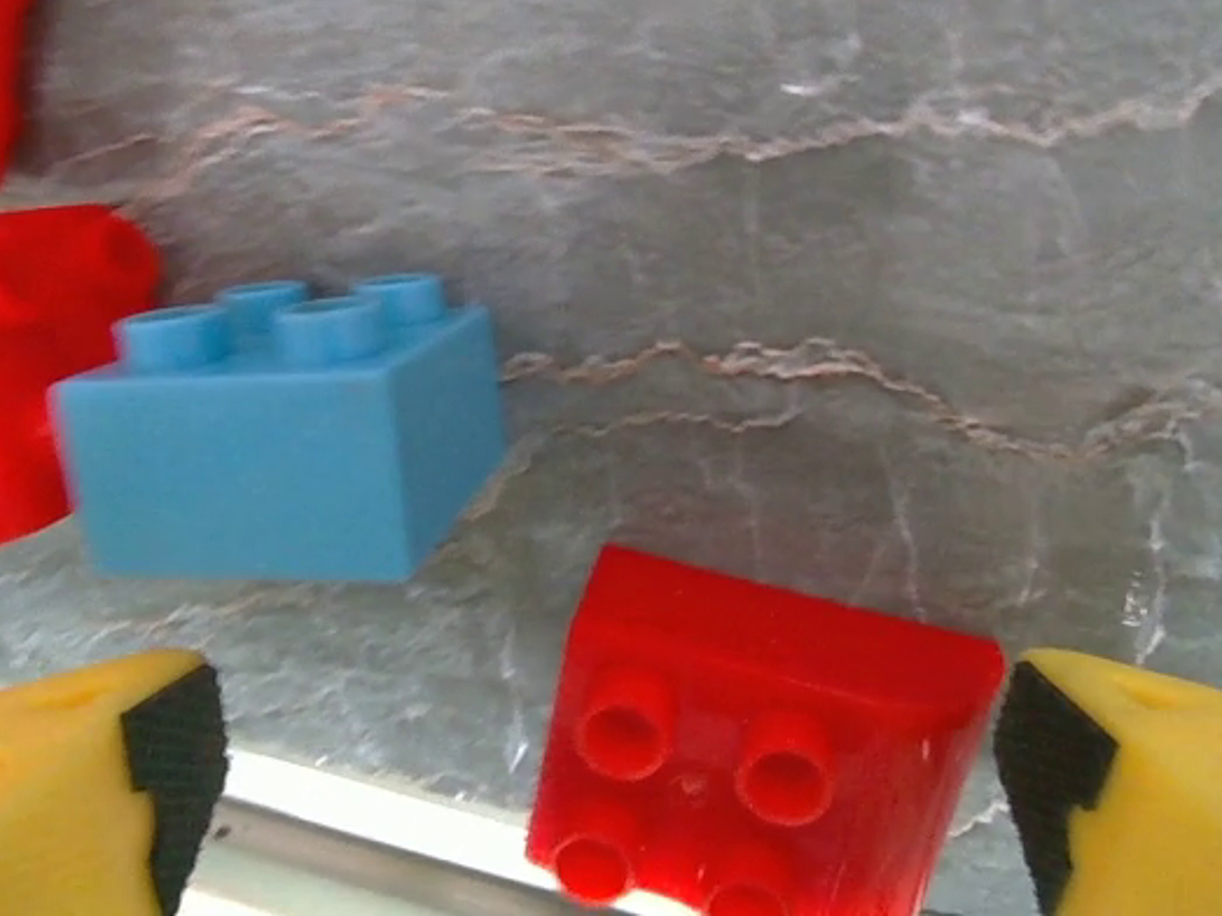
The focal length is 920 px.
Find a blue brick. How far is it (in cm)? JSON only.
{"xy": [283, 438], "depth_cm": 7.8}
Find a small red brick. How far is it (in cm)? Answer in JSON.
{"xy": [751, 753], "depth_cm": 8.8}
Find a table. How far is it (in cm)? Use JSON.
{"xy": [903, 146], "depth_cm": 9.4}
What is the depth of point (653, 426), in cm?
10.5
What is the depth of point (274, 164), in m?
0.106
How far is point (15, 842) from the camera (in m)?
0.062
